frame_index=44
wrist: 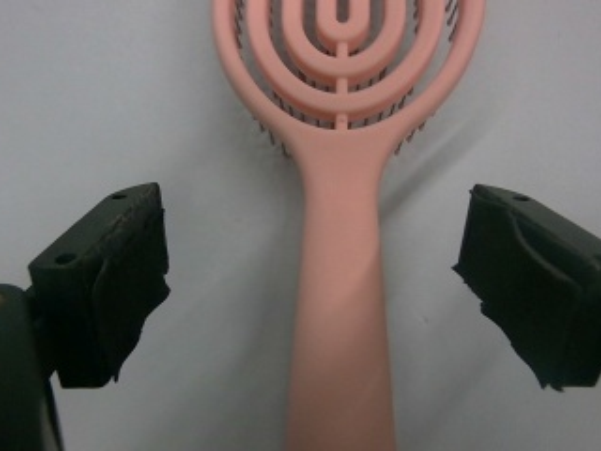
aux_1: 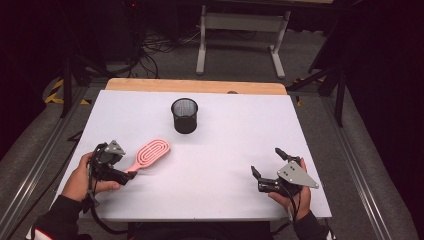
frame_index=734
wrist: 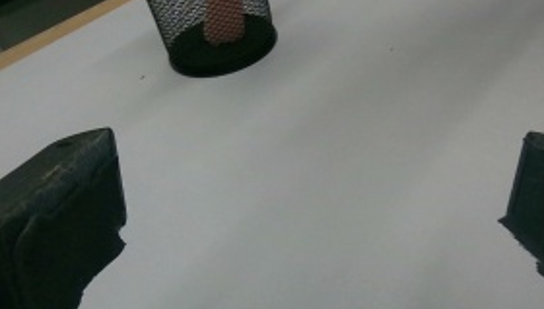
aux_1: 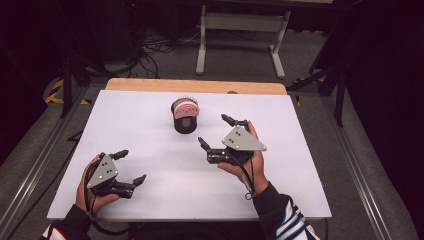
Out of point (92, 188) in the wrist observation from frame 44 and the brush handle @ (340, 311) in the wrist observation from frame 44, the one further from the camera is point (92, 188) in the wrist observation from frame 44.
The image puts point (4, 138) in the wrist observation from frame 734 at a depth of 0.29 meters.
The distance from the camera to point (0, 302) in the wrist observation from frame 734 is 0.07 meters.
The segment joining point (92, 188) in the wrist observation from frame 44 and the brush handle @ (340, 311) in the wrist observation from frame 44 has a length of 0.10 meters.
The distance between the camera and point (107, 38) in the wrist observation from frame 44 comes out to 0.15 meters.
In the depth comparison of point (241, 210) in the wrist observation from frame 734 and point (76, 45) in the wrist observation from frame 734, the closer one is point (241, 210) in the wrist observation from frame 734.
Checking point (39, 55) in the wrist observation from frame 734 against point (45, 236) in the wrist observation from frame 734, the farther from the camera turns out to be point (39, 55) in the wrist observation from frame 734.
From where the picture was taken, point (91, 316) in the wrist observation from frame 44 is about 0.07 meters away.
